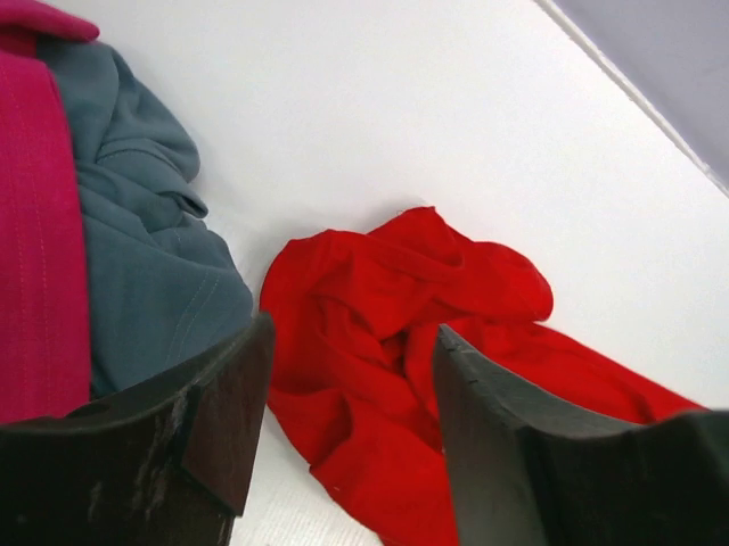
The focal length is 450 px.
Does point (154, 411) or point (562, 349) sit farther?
point (562, 349)

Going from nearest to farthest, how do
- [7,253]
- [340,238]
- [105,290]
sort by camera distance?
[7,253] → [105,290] → [340,238]

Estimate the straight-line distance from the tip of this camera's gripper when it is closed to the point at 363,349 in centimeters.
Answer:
14.8

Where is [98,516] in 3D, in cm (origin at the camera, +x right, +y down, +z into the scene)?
(-3.7, 3.3, 6.1)

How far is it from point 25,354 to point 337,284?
0.536ft

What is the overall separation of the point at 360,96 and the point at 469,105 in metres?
0.099

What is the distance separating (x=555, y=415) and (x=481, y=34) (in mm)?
402

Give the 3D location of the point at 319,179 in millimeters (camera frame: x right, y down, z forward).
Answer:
(-35, -73, 326)

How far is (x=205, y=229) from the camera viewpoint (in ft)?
0.756

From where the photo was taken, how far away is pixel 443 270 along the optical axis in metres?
0.300

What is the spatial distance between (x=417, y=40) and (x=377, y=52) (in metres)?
0.040

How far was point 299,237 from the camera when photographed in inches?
12.51

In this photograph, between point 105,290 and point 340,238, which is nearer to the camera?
point 105,290

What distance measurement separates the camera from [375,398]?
0.295m

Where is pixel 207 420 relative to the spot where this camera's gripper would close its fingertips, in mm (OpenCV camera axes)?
(-28, 12, -53)

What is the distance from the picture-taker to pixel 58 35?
20.8 centimetres

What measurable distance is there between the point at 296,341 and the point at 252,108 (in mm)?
168

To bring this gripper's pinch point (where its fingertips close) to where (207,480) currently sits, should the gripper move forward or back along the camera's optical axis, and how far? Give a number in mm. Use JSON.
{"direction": "back", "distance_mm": 53}

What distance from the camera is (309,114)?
12.92 inches

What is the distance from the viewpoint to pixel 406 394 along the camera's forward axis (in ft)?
1.001

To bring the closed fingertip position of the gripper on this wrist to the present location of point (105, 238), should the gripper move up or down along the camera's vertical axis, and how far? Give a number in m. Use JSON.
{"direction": "up", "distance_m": 0.035}

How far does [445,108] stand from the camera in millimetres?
370

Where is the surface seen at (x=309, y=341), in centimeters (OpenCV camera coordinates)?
(-3.7, 4.0, 28.1)

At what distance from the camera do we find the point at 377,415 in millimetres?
295

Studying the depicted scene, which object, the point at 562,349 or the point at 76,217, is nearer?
the point at 76,217

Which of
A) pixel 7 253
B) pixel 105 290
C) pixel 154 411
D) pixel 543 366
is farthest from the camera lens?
pixel 543 366

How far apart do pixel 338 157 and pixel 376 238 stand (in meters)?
0.073
